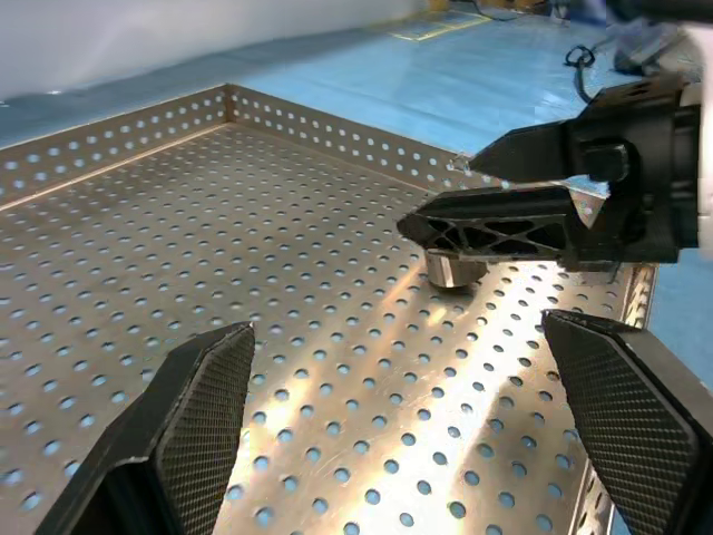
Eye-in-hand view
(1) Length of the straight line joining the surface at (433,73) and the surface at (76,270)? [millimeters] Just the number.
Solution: 560
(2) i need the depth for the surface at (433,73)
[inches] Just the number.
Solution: 25.4
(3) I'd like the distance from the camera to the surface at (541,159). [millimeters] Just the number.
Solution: 223
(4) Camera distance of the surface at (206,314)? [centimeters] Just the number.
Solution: 24.2
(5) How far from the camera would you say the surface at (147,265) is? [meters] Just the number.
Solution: 0.268
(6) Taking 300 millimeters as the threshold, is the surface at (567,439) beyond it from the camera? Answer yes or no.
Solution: No
